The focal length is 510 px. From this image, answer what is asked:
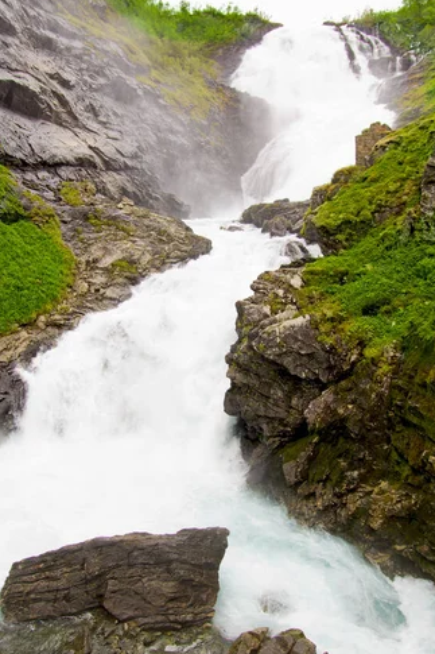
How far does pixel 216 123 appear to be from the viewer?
48.2 m

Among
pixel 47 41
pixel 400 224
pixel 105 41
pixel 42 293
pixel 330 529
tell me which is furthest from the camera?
pixel 105 41

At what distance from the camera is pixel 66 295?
70.6 ft

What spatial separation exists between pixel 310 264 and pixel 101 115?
2623 centimetres

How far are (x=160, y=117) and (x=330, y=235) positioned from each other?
30.5 meters

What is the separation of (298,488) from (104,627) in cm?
570

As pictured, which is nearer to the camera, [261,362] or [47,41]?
[261,362]

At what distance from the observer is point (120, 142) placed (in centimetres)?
3421

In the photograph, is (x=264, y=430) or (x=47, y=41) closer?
(x=264, y=430)

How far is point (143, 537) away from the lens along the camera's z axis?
10.5 metres

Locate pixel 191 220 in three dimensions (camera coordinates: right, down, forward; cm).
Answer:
(-180, -742, 3551)

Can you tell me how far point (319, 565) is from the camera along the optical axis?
1113 cm

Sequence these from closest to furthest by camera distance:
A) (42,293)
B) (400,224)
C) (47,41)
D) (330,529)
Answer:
1. (330,529)
2. (400,224)
3. (42,293)
4. (47,41)

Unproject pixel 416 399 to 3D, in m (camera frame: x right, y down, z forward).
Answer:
(4.45, 1.63, 11.44)

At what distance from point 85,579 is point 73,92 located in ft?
111

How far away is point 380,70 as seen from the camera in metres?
52.2

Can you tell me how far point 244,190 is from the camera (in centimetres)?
4423

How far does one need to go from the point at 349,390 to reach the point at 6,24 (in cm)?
3460

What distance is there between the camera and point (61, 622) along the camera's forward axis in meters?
9.39

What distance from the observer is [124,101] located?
4069 centimetres

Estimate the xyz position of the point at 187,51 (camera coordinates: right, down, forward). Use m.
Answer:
(-3.48, -32.00, 59.56)

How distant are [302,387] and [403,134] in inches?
485

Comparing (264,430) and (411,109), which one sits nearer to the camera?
(264,430)
